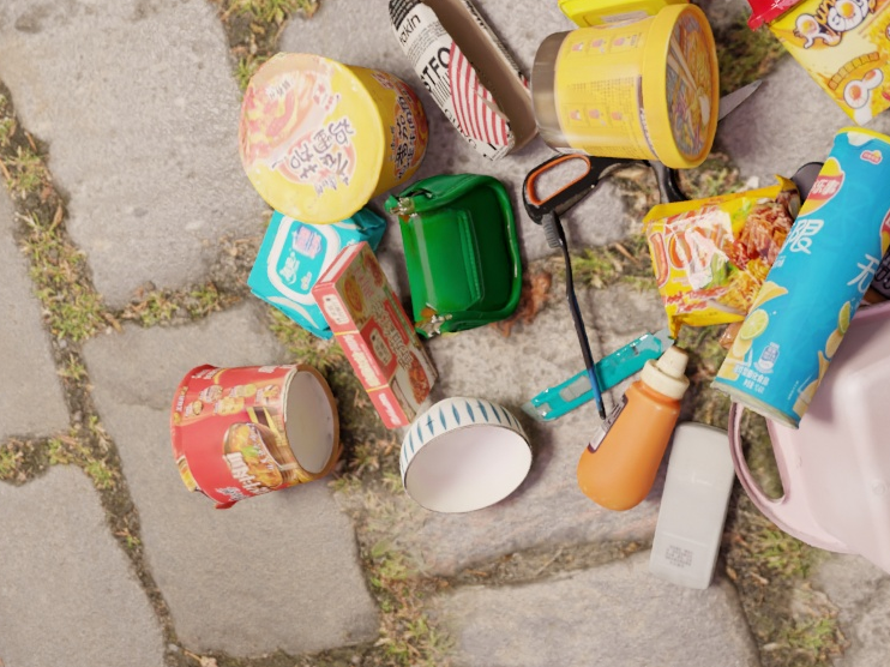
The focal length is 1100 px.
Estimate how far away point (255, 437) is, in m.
0.980
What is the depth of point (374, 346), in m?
0.955
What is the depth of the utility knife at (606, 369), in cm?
96.4
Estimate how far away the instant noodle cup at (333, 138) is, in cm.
93.7
